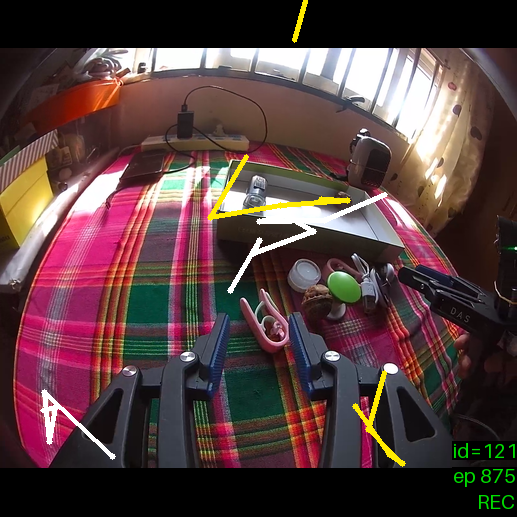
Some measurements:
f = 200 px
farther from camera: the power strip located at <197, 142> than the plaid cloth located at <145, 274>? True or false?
True.
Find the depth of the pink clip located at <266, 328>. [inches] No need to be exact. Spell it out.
Six inches.
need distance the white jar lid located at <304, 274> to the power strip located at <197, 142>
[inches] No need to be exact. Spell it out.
Sixteen inches.
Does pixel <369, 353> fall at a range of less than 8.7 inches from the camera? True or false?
True.
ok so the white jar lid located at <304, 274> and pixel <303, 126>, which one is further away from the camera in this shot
Pixel <303, 126>.
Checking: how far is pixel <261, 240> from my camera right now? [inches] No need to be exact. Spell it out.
Eight inches.
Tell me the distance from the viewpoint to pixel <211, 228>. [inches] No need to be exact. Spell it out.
Eight inches.
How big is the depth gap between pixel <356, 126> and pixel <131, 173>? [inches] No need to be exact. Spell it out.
Nine inches.
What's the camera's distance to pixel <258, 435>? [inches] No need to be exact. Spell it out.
Four inches.
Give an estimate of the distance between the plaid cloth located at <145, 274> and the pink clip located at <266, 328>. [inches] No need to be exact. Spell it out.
Five inches.
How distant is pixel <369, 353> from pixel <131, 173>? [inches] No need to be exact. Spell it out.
Sixteen inches.
